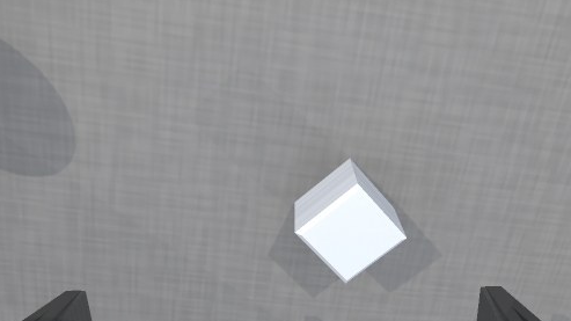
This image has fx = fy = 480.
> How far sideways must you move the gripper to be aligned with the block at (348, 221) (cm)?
1.7 cm right
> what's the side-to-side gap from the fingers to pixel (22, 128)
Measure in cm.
9.2 cm left
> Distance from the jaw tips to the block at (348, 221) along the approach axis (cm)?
Roughly 4.5 cm
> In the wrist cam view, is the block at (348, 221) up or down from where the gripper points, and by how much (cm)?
0.2 cm up
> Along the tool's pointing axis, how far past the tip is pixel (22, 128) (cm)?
Roughly 6.4 cm
